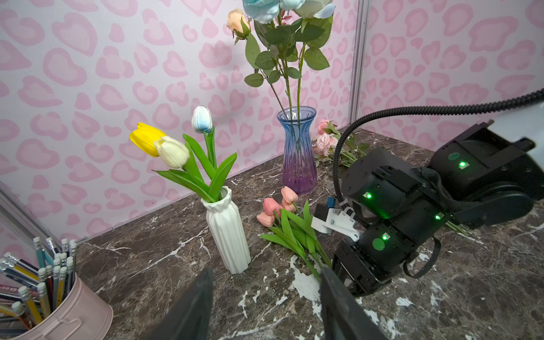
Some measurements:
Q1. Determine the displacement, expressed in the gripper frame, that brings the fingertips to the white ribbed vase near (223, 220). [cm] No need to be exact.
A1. left by 7cm / down by 13cm / forward by 19cm

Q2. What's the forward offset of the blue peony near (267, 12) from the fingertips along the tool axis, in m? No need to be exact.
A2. 0.20m

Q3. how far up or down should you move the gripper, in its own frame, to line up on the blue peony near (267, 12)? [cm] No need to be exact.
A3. up by 14cm

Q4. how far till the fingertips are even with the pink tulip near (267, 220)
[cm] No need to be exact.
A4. 31cm

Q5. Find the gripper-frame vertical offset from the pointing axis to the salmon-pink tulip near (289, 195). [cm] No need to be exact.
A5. down by 18cm

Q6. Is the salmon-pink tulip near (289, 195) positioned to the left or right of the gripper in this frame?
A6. right

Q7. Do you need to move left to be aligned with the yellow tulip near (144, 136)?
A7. yes

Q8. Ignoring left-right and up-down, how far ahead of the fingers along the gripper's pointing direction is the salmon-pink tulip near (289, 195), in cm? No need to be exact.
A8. 34cm

